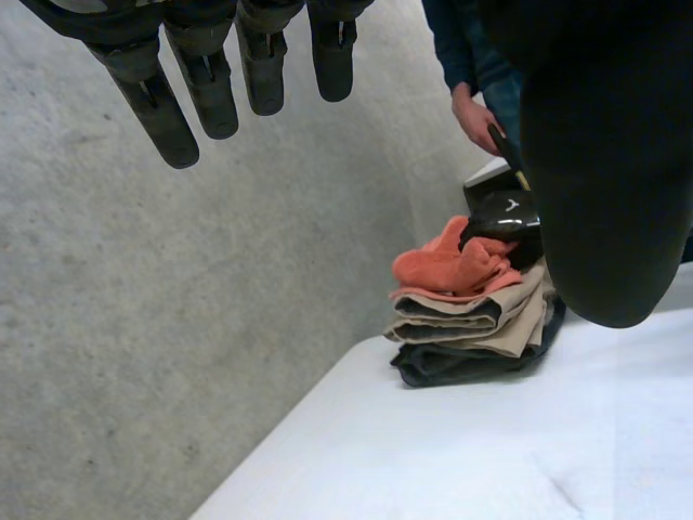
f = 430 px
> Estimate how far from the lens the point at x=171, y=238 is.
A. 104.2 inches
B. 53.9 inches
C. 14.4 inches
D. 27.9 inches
D. 27.9 inches
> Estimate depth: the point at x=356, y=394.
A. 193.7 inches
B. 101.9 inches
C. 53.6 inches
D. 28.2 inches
D. 28.2 inches
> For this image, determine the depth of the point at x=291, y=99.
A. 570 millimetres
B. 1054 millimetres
B. 1054 millimetres
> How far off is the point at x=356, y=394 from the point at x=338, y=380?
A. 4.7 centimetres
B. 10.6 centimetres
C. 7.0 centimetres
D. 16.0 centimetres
B. 10.6 centimetres
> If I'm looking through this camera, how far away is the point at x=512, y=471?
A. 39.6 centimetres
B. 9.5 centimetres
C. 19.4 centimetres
A. 39.6 centimetres
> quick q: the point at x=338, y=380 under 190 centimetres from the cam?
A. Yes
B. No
A. Yes
